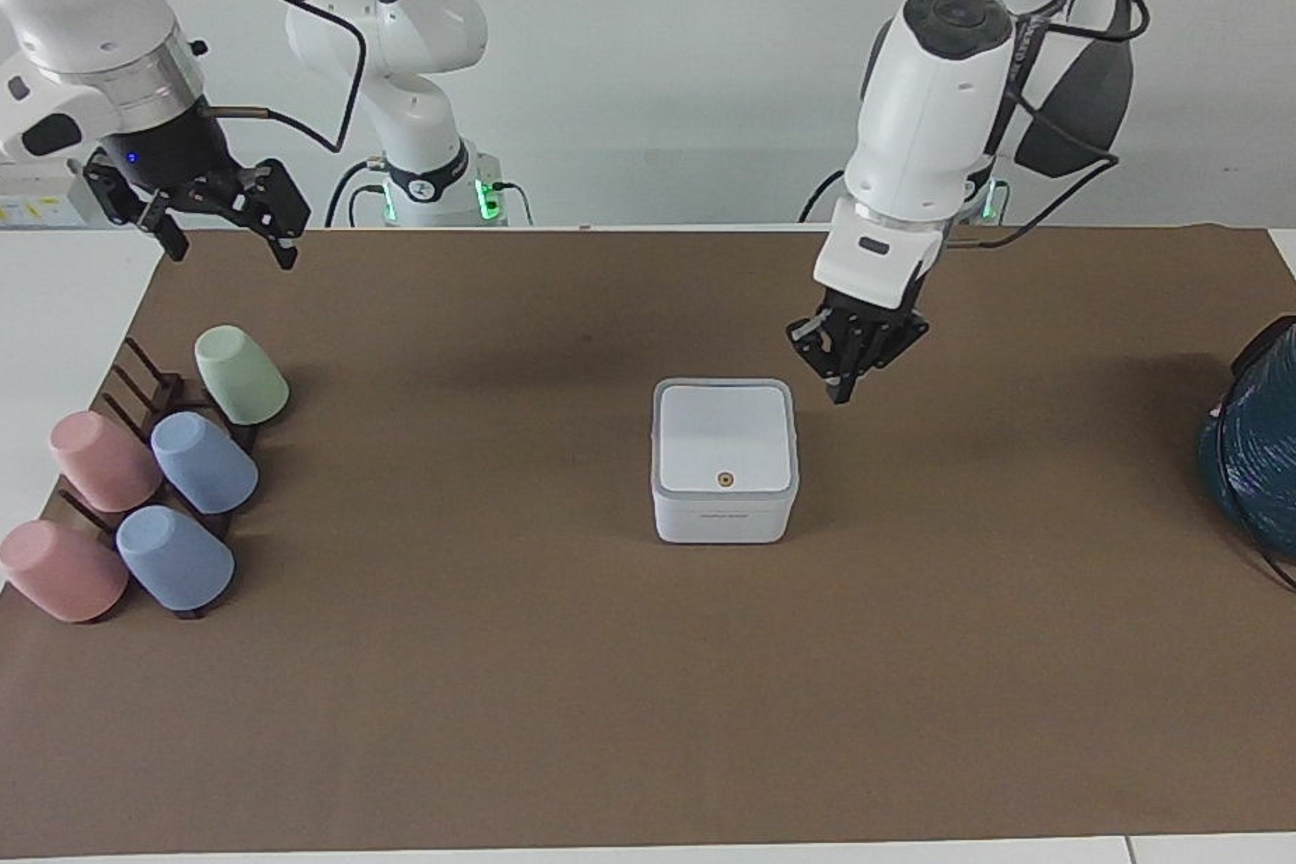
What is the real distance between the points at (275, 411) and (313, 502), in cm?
13.7
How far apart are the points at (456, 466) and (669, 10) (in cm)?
106.3
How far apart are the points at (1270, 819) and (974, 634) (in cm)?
30.3
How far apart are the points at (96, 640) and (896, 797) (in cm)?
81.1
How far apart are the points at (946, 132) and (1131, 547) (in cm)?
62.3
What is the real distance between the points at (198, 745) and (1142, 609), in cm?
96.0
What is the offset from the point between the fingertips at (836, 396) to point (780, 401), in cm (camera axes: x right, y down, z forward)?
-4.0, 0.6, 13.0
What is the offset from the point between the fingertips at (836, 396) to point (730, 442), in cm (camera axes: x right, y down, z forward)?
-9.5, 4.8, 9.6
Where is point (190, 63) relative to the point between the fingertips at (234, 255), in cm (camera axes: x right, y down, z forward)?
5.3, -10.2, -15.2
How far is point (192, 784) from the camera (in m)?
0.80
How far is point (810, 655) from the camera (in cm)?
88.2
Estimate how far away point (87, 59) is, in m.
0.51
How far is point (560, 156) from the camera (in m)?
1.92
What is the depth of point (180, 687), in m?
0.85
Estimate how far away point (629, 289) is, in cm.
117.3
